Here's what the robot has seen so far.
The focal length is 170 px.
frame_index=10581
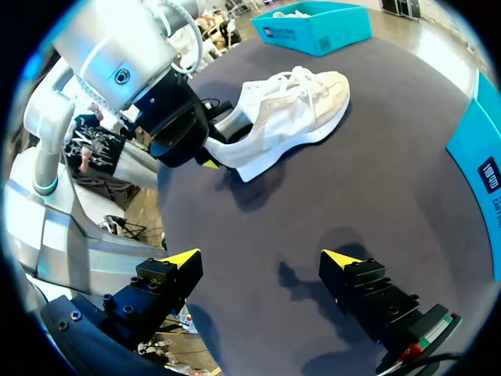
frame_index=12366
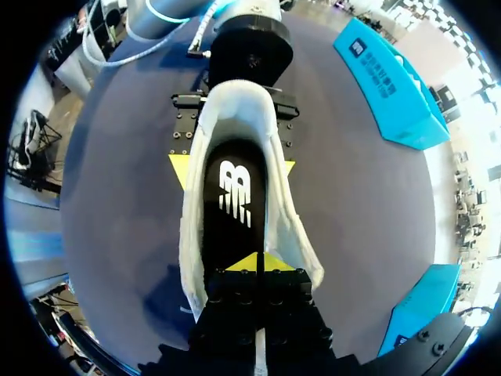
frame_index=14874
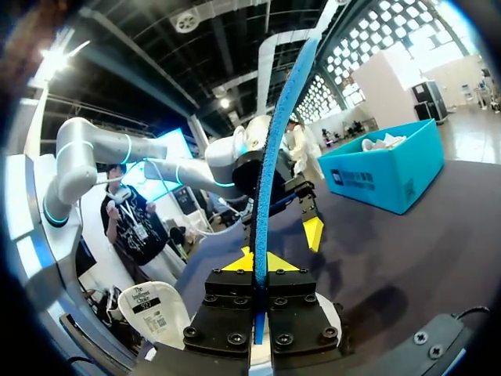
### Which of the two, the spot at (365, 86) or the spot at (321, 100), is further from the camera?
the spot at (321, 100)

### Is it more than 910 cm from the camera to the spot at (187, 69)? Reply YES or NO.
NO

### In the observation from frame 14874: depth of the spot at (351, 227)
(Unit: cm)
33.0 cm

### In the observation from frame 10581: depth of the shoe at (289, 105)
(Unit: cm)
21.1 cm

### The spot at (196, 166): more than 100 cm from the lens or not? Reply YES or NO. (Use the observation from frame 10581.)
NO

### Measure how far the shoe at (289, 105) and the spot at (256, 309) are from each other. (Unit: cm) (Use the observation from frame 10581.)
32.7 cm

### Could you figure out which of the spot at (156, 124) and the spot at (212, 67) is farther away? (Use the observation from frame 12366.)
the spot at (156, 124)

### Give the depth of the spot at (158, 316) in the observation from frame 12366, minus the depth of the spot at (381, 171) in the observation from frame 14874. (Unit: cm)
-14.1 cm

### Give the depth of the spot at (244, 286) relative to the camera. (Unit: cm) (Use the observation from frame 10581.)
25.1 cm

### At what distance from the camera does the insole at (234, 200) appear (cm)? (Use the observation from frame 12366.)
14.7 cm

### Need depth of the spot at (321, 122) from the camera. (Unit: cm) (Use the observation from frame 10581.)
24.1 cm

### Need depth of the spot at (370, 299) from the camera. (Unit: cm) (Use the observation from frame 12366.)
21.0 cm

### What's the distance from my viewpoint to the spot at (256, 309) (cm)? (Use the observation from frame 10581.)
22.9 cm

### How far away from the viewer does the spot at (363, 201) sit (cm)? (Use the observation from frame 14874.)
39.4 cm

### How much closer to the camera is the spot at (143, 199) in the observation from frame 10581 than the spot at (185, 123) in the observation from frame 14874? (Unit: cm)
404.1 cm

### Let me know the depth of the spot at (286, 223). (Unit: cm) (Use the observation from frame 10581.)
25.6 cm

